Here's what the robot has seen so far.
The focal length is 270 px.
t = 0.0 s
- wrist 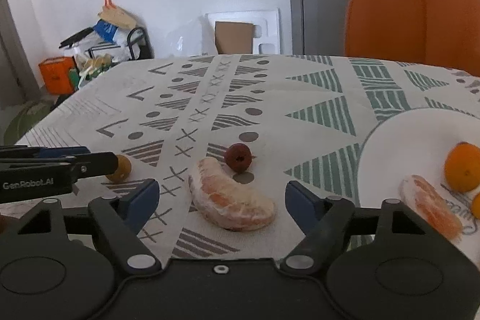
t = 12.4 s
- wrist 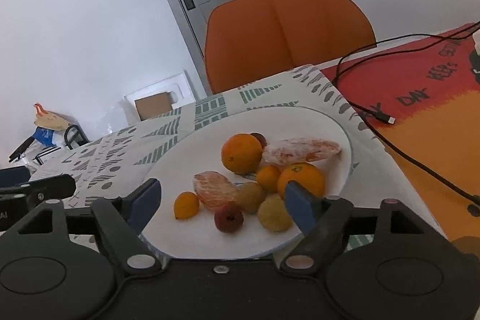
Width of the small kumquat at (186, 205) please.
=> 25 mm
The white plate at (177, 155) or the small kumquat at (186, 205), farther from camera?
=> The white plate
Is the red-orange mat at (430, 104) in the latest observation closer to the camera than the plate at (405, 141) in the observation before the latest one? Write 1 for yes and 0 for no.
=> 0
